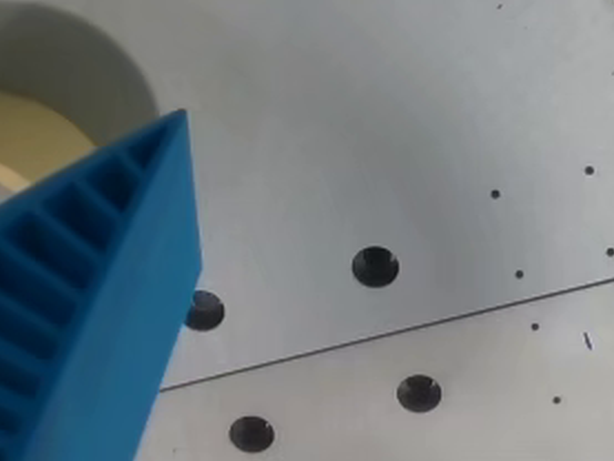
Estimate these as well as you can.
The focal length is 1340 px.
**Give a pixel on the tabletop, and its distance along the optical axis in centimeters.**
(x=462, y=23), 46.4 cm

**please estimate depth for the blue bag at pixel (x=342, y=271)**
Blue bag not found.

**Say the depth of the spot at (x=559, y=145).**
48.4 cm.

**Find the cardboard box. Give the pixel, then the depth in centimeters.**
No cardboard box in this image.

